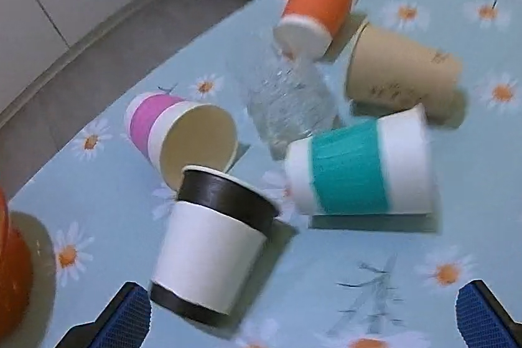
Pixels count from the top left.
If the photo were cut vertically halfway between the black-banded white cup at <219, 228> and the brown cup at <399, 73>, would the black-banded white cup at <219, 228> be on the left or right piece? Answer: left
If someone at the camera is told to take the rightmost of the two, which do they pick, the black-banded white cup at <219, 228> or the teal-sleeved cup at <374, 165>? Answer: the teal-sleeved cup
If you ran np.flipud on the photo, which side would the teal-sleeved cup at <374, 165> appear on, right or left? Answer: right
